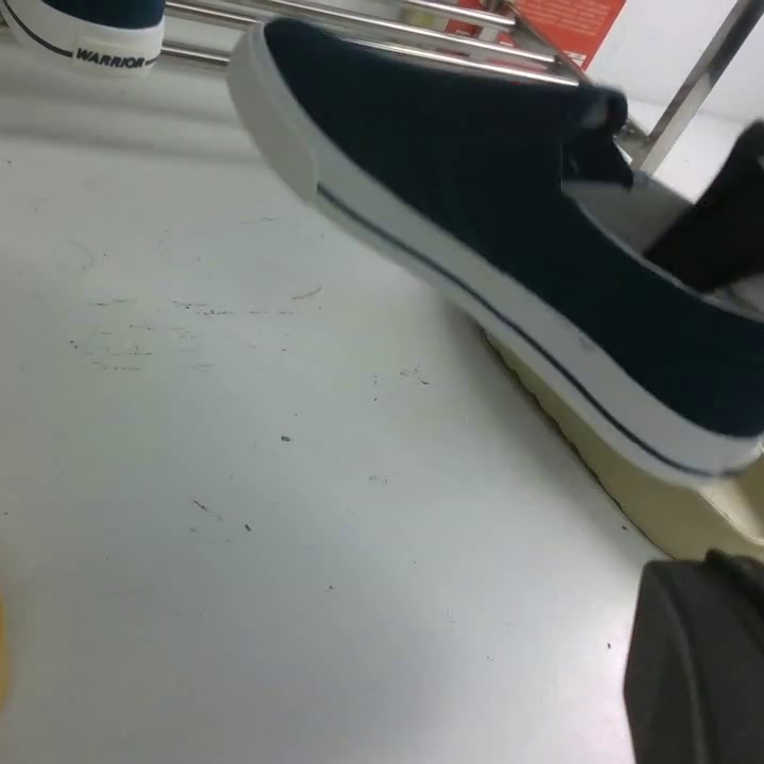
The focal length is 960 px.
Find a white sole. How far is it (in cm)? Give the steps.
Location: (99, 51)
Edge pixels: (10, 29), (159, 53)
Size in pixels = sqrt((159 - 10)^2 + (53 - 29)^2) = 151 px
Physical size ≈ 6.7 cm
Distance from the camera = focal length * physical size / size in pixels = 960 * 6.7 / 151 = 42.6 cm
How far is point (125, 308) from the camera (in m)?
0.444
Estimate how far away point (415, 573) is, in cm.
39.2
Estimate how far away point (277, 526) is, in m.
0.383
